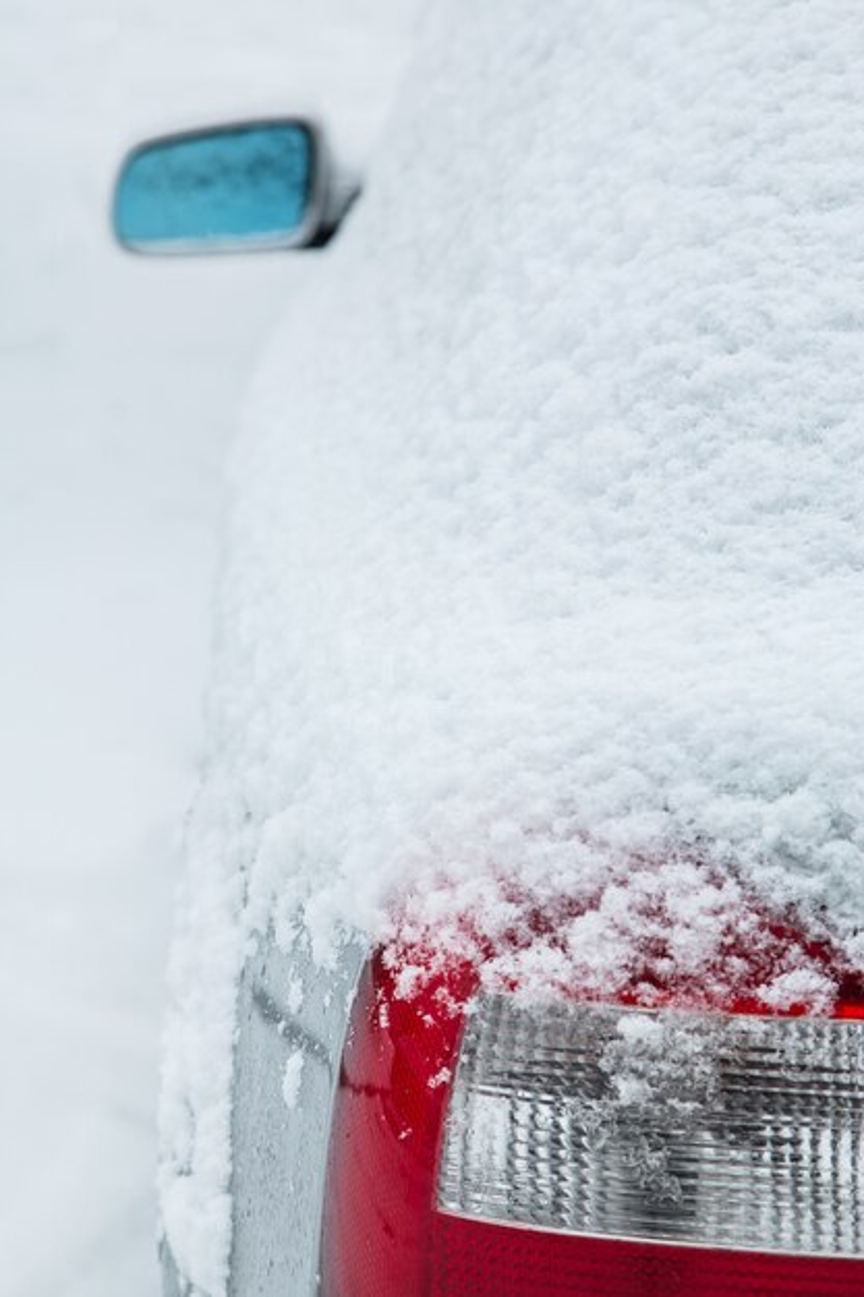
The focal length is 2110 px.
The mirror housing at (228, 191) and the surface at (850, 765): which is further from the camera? That would be the mirror housing at (228, 191).
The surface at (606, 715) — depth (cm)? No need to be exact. 128 centimetres, roughly.
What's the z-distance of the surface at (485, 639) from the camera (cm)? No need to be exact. Maybe 136 centimetres.
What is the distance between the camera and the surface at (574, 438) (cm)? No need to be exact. Somewhere near 144 centimetres.
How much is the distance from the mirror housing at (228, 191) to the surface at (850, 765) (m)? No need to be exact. Straight line: 0.99 metres.
